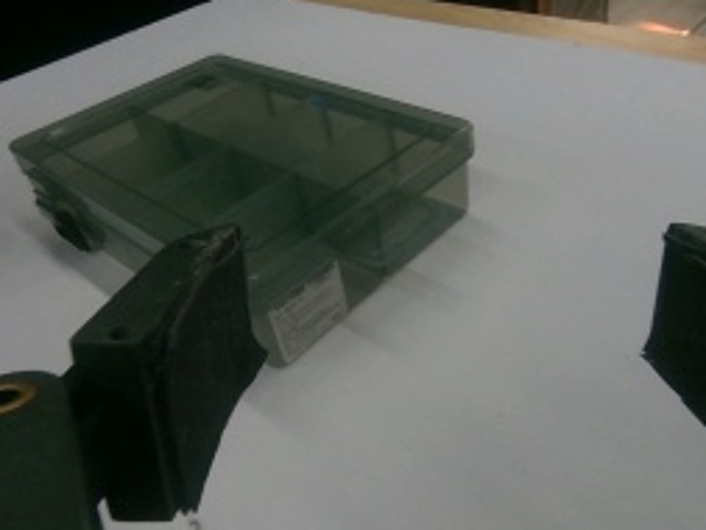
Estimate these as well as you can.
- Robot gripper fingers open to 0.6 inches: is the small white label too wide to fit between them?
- yes
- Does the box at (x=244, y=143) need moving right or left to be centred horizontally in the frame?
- right
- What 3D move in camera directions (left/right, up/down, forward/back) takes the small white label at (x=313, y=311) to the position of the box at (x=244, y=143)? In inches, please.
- left: 1.7 inches, up: 3.0 inches, forward: 2.3 inches
